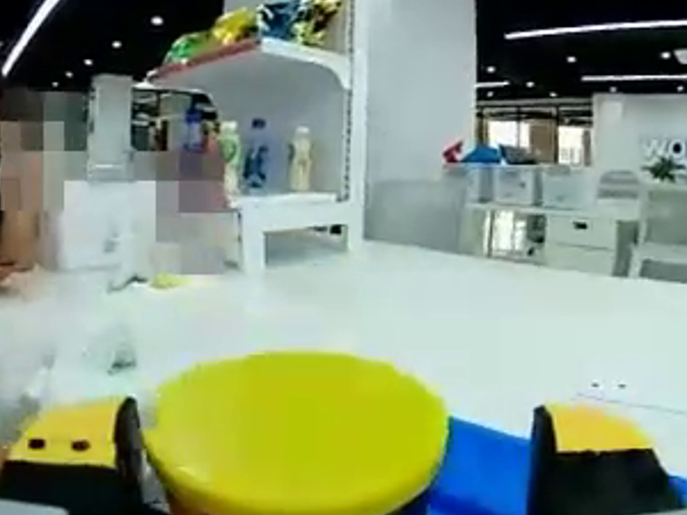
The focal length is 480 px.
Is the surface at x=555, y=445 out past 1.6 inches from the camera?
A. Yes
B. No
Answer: A.
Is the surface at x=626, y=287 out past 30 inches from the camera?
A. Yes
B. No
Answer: A.
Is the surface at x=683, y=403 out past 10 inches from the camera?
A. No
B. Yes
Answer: B.
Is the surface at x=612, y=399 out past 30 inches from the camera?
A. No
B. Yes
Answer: A.
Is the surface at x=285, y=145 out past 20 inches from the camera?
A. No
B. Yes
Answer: B.
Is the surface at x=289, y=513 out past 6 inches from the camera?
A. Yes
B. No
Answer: B.
